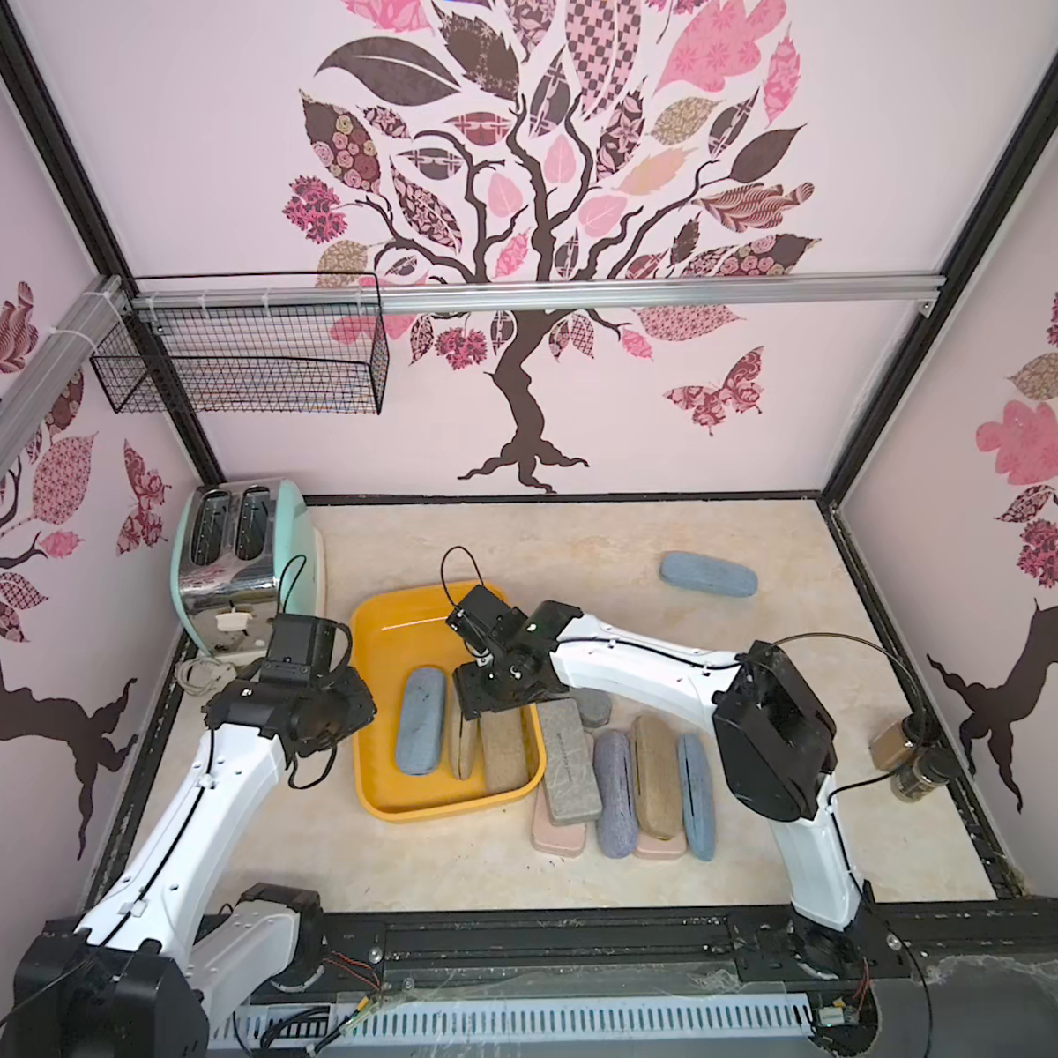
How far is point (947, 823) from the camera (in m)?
0.859
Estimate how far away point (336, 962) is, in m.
0.739
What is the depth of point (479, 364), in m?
1.070
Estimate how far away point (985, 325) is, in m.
0.934
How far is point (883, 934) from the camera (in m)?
0.761
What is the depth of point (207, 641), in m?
0.944
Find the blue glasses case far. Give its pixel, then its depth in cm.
(678, 567), 109.6 cm
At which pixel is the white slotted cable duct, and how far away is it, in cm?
(551, 1018), 71.7 cm
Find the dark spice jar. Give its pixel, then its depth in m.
(914, 779), 0.829 m
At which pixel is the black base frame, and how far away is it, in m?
(977, 978), 0.738 m
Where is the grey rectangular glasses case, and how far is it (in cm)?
(572, 774), 83.1 cm
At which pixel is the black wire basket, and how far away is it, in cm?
(167, 353), 101.7 cm
